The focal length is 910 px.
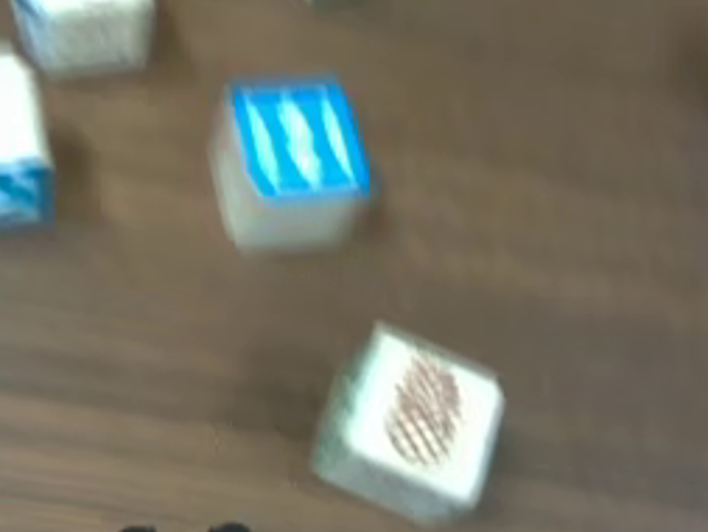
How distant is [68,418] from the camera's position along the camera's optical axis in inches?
8.31

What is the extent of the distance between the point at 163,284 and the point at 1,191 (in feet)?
0.158

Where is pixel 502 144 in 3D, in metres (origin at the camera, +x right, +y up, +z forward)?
(0.044, 0.037, 0.288)

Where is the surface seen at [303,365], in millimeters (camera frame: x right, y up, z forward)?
(-14, -26, 236)

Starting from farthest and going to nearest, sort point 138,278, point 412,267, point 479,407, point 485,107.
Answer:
1. point 485,107
2. point 412,267
3. point 138,278
4. point 479,407

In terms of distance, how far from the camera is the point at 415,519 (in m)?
0.226

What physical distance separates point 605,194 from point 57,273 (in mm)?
166

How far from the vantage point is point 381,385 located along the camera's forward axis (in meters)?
0.207

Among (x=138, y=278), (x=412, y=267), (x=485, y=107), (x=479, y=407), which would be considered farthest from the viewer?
(x=485, y=107)

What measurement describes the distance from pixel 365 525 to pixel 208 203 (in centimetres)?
9.4

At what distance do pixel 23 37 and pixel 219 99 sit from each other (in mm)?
60

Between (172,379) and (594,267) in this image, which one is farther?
(594,267)

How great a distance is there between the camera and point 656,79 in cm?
31.9

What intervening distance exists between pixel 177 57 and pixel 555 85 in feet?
0.399

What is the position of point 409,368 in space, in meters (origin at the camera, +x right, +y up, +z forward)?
(0.012, -0.023, 0.211)

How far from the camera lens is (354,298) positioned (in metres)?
0.249

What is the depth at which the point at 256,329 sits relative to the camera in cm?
23.7

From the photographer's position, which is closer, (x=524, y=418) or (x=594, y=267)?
(x=524, y=418)

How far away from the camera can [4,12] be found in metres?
0.255

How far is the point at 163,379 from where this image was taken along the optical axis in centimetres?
22.3

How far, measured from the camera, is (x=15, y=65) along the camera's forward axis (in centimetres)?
21.3

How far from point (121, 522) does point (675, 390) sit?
0.509 feet

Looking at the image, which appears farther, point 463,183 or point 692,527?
point 463,183
